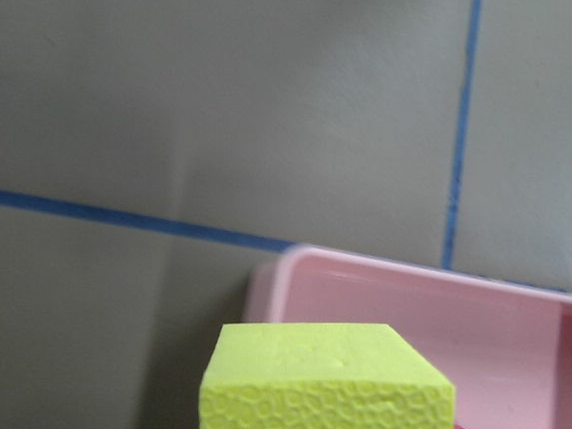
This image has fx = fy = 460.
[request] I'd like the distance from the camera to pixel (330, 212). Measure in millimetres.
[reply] Depth: 357 mm.
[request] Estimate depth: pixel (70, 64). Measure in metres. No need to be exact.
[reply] It's 0.31 m away.
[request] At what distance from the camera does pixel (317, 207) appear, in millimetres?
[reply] The camera is 354 mm from pixel (317, 207).
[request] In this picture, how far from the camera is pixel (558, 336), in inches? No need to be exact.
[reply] I'd say 16 in.
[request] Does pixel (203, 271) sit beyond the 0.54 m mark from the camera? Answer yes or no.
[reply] No
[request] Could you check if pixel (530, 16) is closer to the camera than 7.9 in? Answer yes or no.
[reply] No
